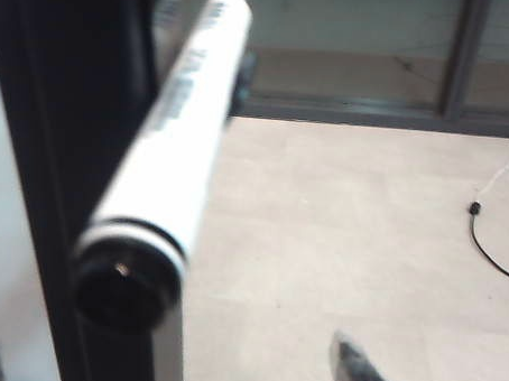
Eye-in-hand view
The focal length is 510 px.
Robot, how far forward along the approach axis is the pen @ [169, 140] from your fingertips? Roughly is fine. Roughly 1 cm ahead of the tips.
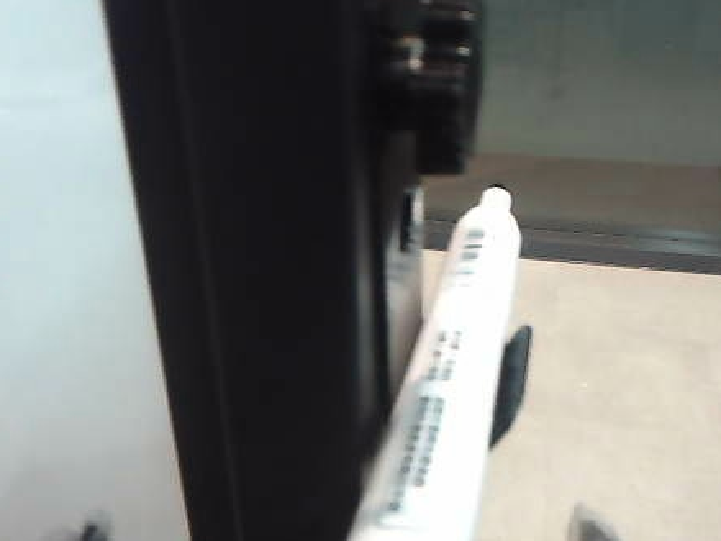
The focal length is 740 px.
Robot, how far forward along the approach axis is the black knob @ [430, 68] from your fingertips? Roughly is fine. Roughly 2 cm ahead of the tips.
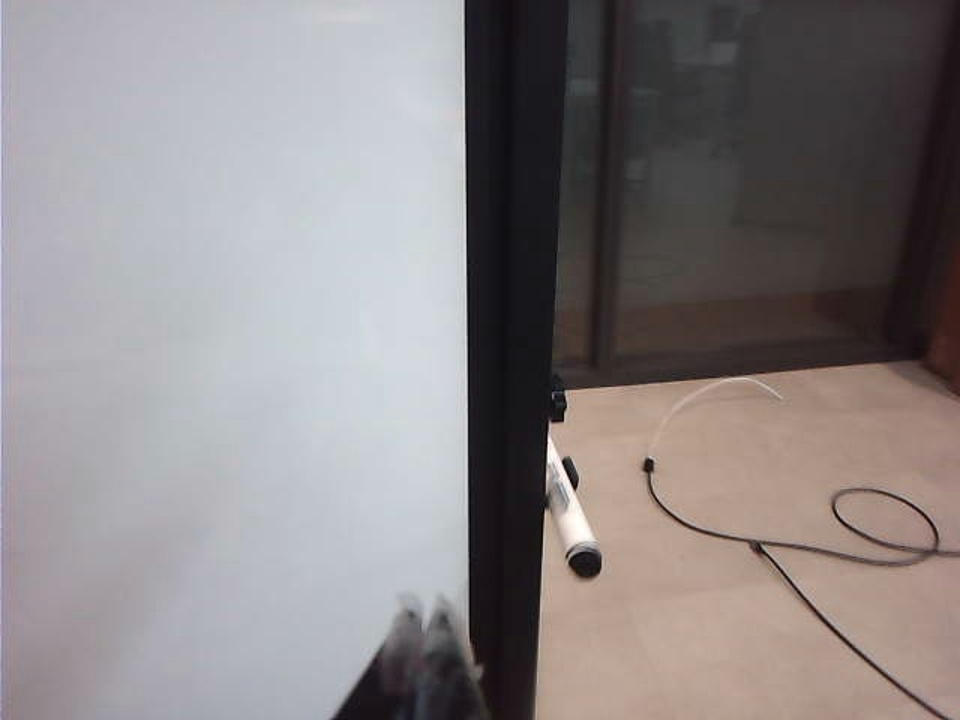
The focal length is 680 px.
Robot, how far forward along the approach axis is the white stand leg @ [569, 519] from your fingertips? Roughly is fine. Roughly 17 cm ahead of the tips.
